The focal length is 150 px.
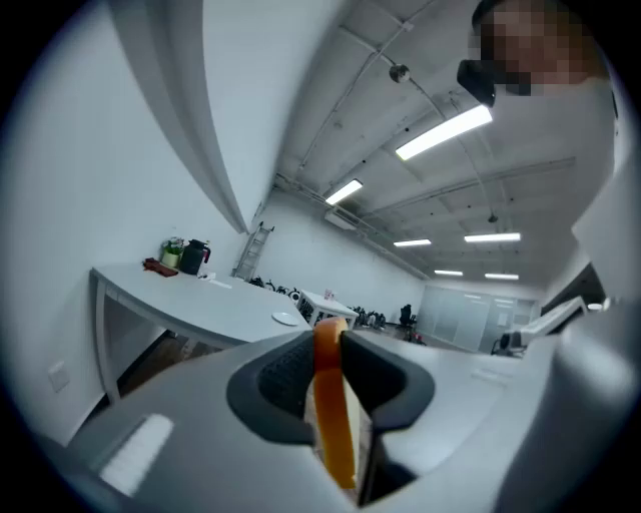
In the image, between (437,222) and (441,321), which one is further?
(441,321)

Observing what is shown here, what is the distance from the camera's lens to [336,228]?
15.774 ft

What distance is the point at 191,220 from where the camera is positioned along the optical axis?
3.014 feet

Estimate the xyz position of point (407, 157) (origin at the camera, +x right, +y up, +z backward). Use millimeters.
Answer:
(1097, 1255, -1590)

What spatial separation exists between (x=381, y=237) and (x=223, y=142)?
5.224 m

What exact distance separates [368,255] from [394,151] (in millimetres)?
3608

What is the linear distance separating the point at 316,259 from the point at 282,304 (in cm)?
342.7

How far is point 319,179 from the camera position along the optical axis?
337.7 centimetres

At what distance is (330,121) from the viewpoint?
1.825 m

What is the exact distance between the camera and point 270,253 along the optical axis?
395.6 centimetres

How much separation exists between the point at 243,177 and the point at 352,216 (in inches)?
134.87

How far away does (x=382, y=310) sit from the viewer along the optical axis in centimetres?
535.5

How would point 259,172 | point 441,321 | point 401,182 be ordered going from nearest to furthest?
point 259,172 < point 401,182 < point 441,321

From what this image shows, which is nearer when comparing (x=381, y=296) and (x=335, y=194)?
(x=335, y=194)

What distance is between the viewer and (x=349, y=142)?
2141 mm

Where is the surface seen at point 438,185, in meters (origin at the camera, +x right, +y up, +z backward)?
(2.305, 1.379, -2.399)

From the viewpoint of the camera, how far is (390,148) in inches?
82.04

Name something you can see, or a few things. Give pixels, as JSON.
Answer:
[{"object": "bread", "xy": [333, 402]}]
